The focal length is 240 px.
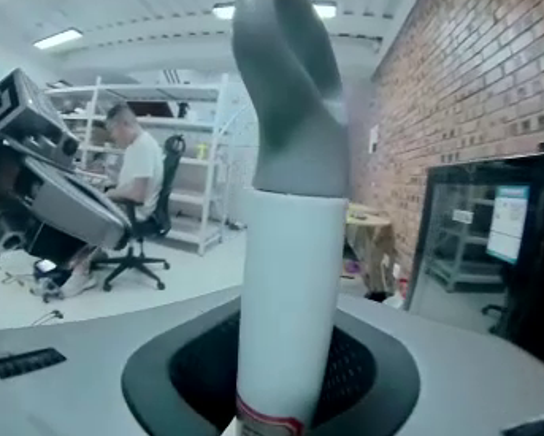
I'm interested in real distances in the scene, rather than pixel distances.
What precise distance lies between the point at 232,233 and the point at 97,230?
3.923m

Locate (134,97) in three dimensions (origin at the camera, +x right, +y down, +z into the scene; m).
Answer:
(-2.191, -1.763, 3.098)

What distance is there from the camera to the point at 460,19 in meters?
0.781

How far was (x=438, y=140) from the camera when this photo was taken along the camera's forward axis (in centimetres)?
119.8

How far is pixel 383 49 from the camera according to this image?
223.3 cm

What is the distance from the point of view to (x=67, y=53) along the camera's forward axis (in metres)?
3.184

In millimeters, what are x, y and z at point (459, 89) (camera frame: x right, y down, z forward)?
(999, -613, 934)

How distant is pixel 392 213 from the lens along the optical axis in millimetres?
1956

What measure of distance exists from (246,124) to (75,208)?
4.142 metres

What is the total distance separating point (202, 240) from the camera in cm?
290.1

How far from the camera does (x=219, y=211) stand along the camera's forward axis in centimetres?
366.3

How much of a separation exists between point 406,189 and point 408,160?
8.81 inches

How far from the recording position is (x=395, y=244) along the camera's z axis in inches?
71.53

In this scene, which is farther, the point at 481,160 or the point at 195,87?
the point at 195,87

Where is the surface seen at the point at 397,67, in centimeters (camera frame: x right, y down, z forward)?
(124.2, -139.6, 183.8)

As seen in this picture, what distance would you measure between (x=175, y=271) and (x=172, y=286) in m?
0.298

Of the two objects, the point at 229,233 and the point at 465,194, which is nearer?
the point at 465,194

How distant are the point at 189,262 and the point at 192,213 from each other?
2042mm

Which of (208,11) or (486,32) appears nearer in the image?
(486,32)

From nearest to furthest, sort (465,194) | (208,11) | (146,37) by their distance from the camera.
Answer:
(465,194) < (208,11) < (146,37)

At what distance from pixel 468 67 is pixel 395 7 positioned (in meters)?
1.961

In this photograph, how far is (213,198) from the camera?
3.206 meters

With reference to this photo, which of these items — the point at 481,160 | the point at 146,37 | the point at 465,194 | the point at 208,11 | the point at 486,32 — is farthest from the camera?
the point at 146,37
